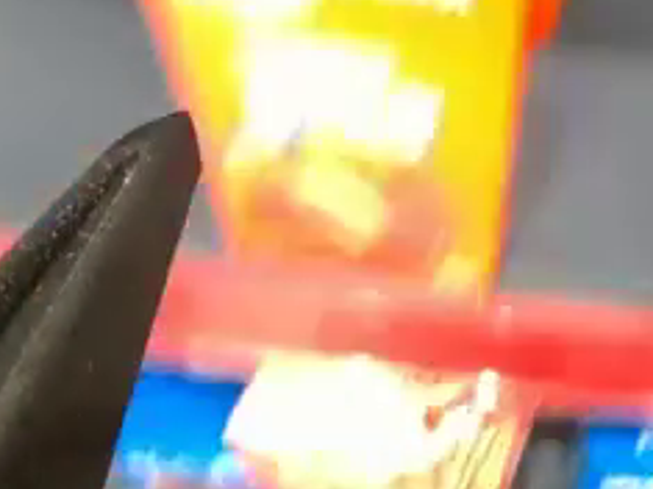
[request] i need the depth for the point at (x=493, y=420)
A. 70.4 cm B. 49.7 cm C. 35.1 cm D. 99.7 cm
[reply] B. 49.7 cm
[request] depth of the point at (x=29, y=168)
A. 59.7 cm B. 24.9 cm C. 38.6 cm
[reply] C. 38.6 cm
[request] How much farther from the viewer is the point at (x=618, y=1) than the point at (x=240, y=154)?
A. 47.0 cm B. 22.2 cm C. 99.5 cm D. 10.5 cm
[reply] D. 10.5 cm
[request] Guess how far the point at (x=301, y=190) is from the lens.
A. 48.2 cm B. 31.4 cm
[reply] B. 31.4 cm
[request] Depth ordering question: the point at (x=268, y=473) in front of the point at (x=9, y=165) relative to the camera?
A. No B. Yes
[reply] A. No
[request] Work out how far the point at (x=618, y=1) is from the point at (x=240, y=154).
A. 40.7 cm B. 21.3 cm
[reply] B. 21.3 cm
